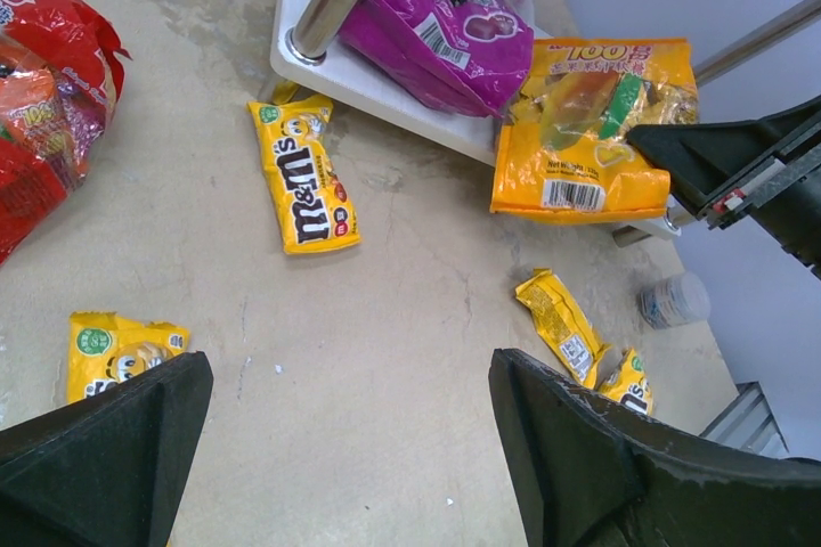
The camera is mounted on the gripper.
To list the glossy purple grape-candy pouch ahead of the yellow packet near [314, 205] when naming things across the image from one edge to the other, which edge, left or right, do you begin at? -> Right.
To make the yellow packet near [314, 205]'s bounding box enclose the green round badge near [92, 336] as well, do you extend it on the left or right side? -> Left.
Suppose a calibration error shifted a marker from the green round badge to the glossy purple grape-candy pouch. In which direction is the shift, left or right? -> Right.
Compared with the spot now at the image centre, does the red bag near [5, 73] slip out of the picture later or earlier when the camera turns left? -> Later.
